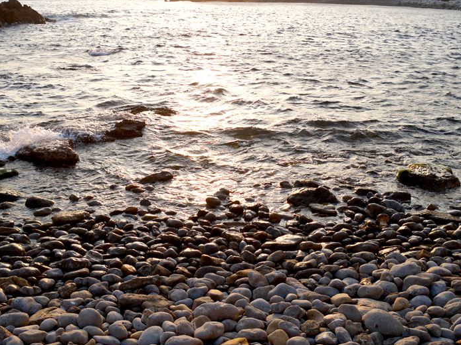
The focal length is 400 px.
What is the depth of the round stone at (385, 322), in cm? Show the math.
Opposite edges: (362, 315), (403, 330)
Physical size ≈ 33.3 cm
Apparent size = √((403 − 362)² + (330 − 315)²) = 44 px
Depth = focal length × physical size ÷ apparent size = 400 × 33.3 ÷ 44 = 302.7 cm
